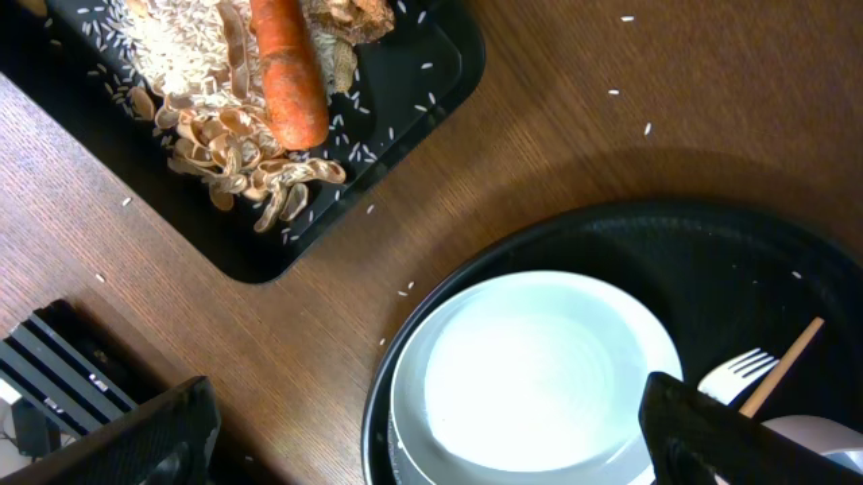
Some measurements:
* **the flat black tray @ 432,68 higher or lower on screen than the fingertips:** higher
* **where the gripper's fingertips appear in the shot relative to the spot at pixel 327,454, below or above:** above
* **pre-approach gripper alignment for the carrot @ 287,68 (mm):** left 72; up 55
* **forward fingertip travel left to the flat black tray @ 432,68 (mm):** 194
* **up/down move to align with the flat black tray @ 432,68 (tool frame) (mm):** up 53
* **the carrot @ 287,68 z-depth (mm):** 216
